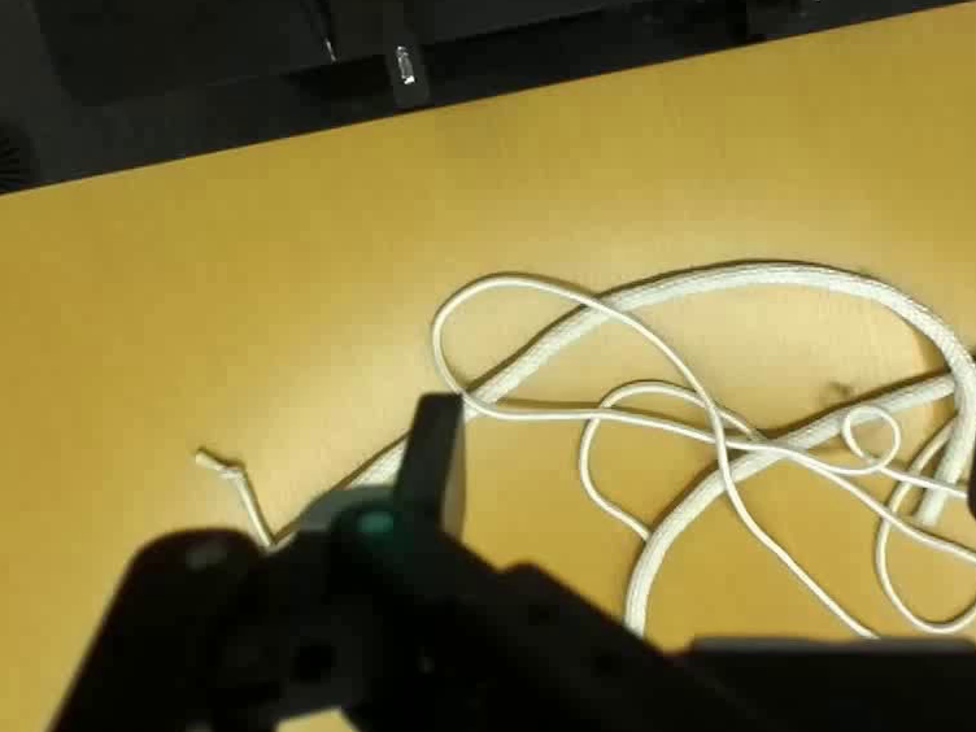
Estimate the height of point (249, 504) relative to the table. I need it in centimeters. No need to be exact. 0 cm.
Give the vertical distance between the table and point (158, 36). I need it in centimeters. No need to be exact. 2 cm.
